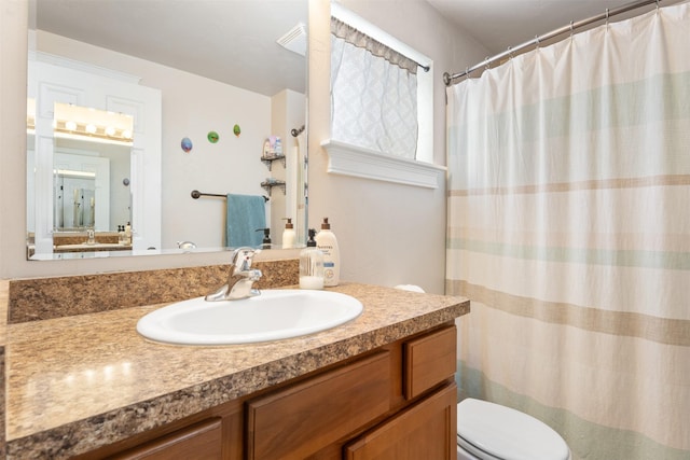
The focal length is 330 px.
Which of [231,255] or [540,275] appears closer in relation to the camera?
[231,255]

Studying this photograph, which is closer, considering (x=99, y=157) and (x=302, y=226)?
(x=99, y=157)

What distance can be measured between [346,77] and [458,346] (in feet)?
4.84

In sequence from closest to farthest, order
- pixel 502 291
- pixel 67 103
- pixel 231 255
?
1. pixel 67 103
2. pixel 231 255
3. pixel 502 291

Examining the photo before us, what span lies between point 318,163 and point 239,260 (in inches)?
21.5

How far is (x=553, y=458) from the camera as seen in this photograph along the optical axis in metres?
1.03

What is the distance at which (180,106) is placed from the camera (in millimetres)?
989

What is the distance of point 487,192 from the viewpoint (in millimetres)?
1687

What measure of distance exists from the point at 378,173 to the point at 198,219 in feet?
2.54

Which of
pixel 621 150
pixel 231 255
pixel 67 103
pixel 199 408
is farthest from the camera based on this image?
pixel 621 150

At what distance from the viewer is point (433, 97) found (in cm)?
181

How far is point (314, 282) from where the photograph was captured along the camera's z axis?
106 centimetres

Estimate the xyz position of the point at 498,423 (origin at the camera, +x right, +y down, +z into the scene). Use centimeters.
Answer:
(57, 72, 123)

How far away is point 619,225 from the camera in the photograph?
1280 millimetres

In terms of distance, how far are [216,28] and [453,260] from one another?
1506mm

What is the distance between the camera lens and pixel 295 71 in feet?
4.03

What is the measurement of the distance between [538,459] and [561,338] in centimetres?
57

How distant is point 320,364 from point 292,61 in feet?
3.56

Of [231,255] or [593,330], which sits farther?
[593,330]

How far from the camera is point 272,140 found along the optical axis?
1.19 meters

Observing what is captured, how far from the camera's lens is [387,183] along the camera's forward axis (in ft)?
5.03

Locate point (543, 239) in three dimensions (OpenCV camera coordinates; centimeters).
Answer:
(88, 4, 147)

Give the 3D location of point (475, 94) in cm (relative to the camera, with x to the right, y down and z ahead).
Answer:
(68, -70, 173)
